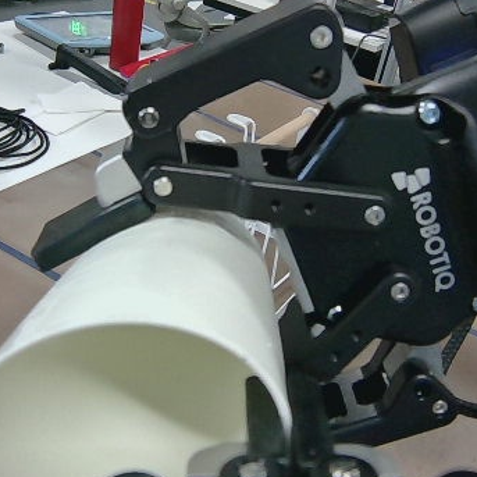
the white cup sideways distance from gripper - left by 4.7 cm
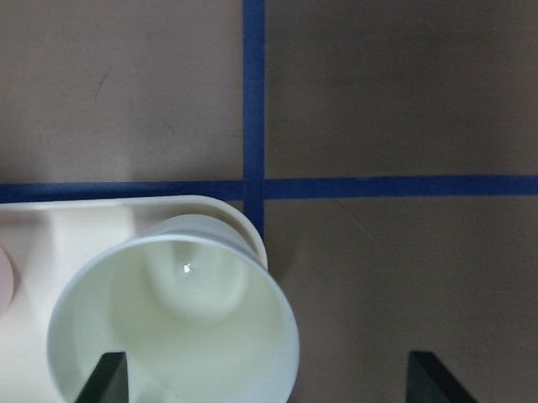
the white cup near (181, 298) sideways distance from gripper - left by 4.0 cm
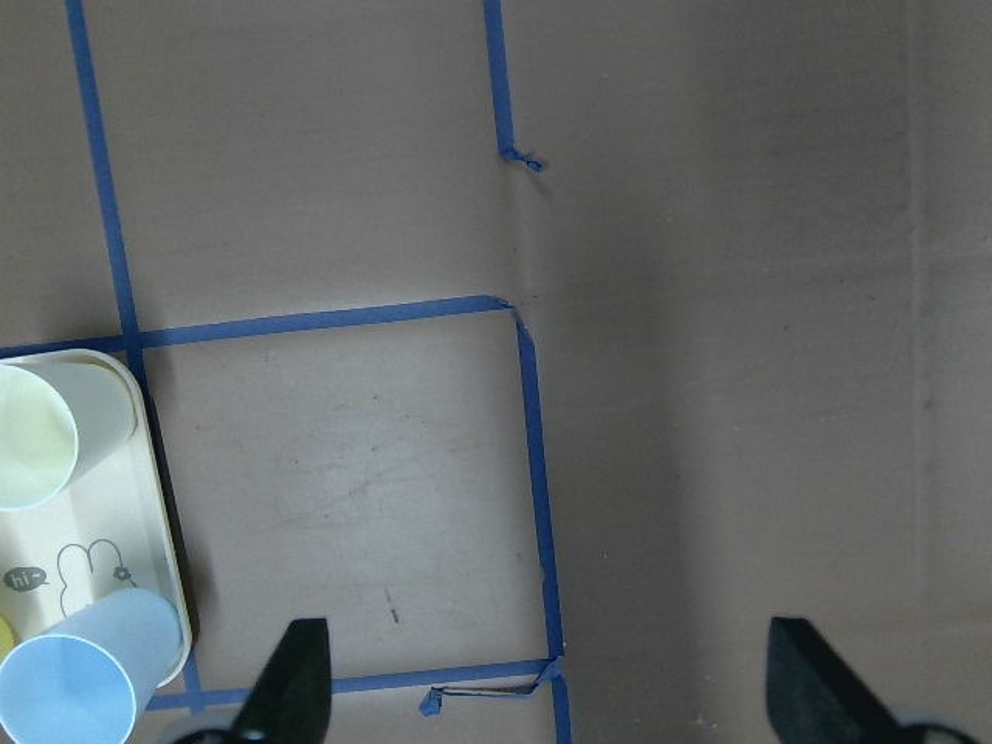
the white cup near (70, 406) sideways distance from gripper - left by 23.6 cm
